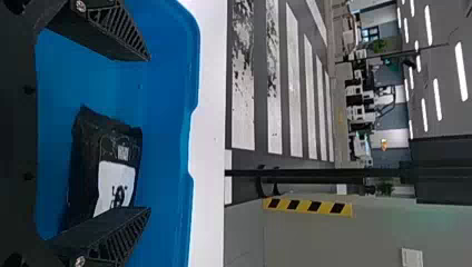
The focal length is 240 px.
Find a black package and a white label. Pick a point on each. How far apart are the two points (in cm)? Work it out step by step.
Black package: at (107, 141), depth ≈ 23.6 cm
White label: at (117, 175), depth ≈ 23.9 cm
Difference in the image plane ≈ 3.4 cm
Depth difference = 23.9 - 23.6 = 0.3 cm
Total distance = √(difference in the image plane² + depth difference²) = √(3.4² + 0.3²) = 3.4 cm
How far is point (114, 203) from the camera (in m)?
0.233
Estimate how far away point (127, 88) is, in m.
0.300
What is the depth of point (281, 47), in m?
3.106
